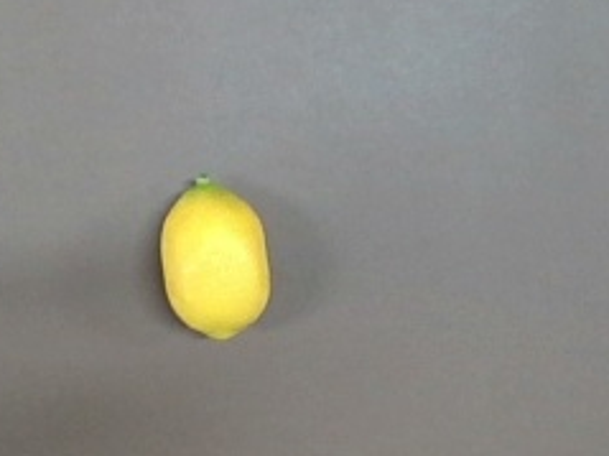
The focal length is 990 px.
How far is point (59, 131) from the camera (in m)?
0.587
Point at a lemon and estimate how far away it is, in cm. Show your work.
Location: (212, 245)
Endpoints: (215, 182), (215, 337)
Size in pixels = 337 - 182 = 155 px
Real size ≈ 8.8 cm
Depth = focal length × real size / size in pixels = 990 × 8.8 / 155 = 56.2 cm
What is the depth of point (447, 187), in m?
0.582
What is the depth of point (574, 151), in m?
0.576
